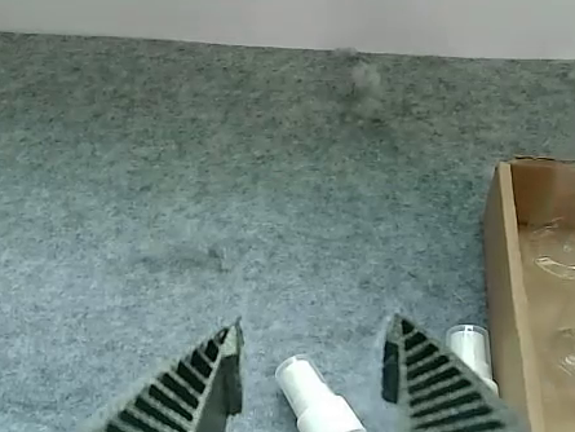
> What's the camera's distance to the cardboard box @ (514, 333)?
[a] 8.8 in
[b] 16.2 in
[c] 29.9 in
[a] 8.8 in
> What depth would a depth sensor at the camera report for the grey-covered counter @ (44, 202)?
[a] 6.9 in
[b] 23.0 in
[c] 12.6 in
[d] 3.7 in
[c] 12.6 in
> How far away does the point at (39, 26) sit from the point where this was shot?
[a] 9.3 in
[b] 17.1 in
[b] 17.1 in
> How far into the scene is the point at (482, 66), counting from the camera?
[a] 16.0 in
[b] 9.8 in
[a] 16.0 in
> How far is the point at (477, 206) from where the picture was taken?
[a] 12.5 in
[b] 6.5 in
[c] 24.1 in
[a] 12.5 in
> Estimate depth: the point at (58, 135).
[a] 58.1 in
[b] 14.1 in
[c] 28.6 in
[d] 117.9 in
[b] 14.1 in
> I'm trying to tell which is farther from the camera, the point at (89, 14) or the point at (332, 431).
[a] the point at (332, 431)
[b] the point at (89, 14)
[b] the point at (89, 14)
> The point at (73, 198) — depth?
[a] 59.8 in
[b] 21.2 in
[c] 35.6 in
[d] 12.7 in
[d] 12.7 in
